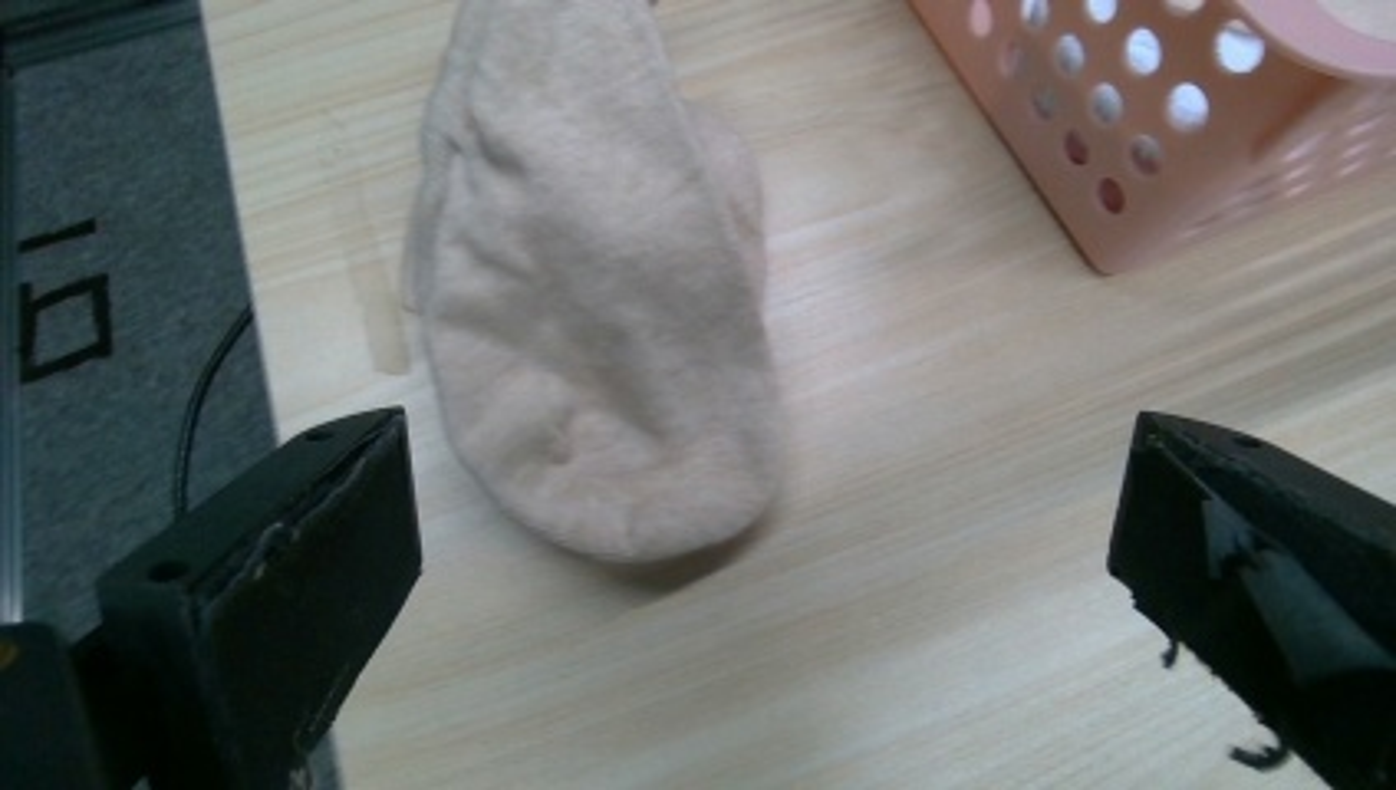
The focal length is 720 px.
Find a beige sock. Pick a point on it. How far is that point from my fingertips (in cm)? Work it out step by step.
Where the fingertips would meet: pixel (759, 442), depth ≈ 11.4 cm
Beige sock: pixel (600, 311), depth ≈ 16.8 cm
Ahead = object depth - fingertip depth = 16.8 - 11.4 = 5.4 cm
Right of the fingertips ≈ -3.2 cm
Down from the fingertips ≈ -2.7 cm
Straight-line distance = √(ahead² + right² + down²) = √(5.4² + (-3.2)² + (-2.7)²) = 6.8 cm
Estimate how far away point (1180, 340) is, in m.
0.182
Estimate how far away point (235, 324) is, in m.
0.871
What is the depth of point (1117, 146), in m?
0.160
